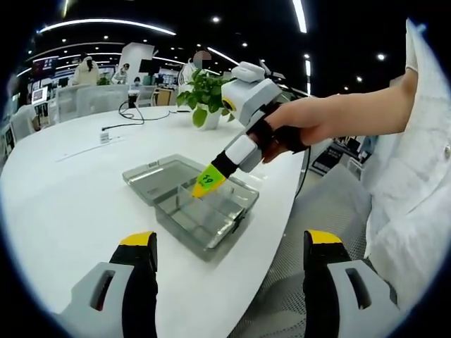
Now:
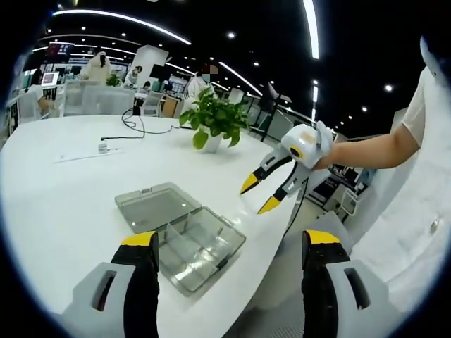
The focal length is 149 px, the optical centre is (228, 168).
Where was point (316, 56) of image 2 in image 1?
[304, 30]
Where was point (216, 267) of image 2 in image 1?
[234, 221]
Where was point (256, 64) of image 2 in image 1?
[244, 45]
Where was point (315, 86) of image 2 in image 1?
[307, 60]
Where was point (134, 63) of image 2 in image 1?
[121, 63]
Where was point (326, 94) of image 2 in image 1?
[318, 67]
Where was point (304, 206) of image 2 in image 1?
[309, 177]
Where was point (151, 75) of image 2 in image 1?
[140, 71]
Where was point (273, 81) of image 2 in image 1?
[263, 59]
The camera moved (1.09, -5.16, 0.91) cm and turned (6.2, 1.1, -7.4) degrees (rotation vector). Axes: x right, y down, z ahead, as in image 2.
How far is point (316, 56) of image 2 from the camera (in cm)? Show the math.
Same point in image 1: (304, 30)
Lens distortion: too large to triangulate
Depth ≈ 181.1 cm
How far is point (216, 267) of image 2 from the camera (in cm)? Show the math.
Same point in image 1: (234, 221)
Lens distortion: too large to triangulate
Depth ≈ 19.2 cm
